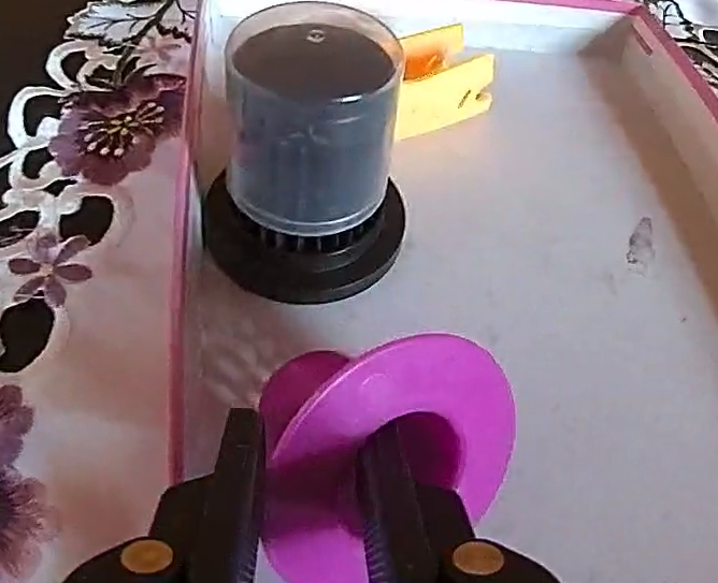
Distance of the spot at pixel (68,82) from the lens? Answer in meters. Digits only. 0.232
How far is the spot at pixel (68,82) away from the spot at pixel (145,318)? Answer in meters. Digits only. 0.118
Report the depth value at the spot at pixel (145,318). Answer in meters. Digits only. 0.177
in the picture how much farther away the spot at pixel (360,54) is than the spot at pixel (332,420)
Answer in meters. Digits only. 0.047
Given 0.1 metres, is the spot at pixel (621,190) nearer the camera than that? No.
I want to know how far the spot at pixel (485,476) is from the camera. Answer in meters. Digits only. 0.127
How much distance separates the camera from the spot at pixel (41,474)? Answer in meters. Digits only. 0.147
